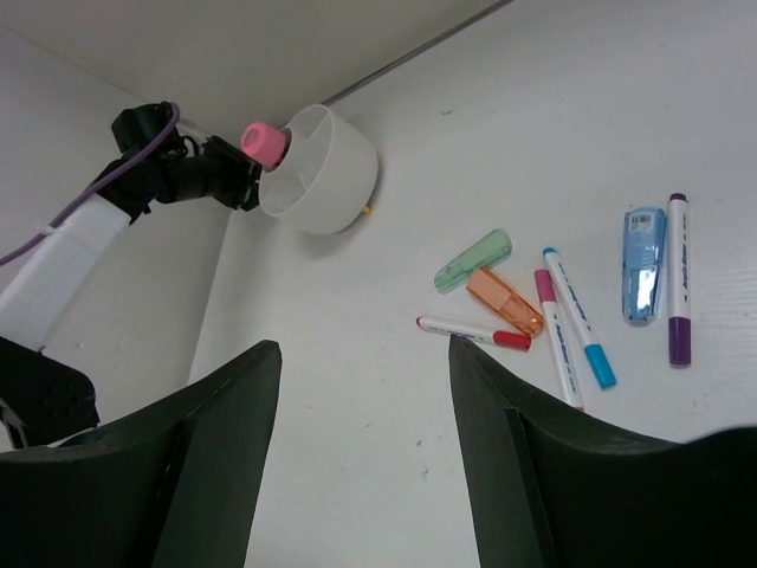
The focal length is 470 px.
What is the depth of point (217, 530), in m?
0.091
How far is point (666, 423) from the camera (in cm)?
30.2
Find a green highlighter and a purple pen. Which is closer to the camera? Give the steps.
Green highlighter: at (492, 249), depth ≈ 43.2 cm
Purple pen: at (679, 283), depth ≈ 31.5 cm
Comparison: 31.5 < 43.2
Closer to the camera: purple pen
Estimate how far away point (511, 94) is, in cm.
48.6
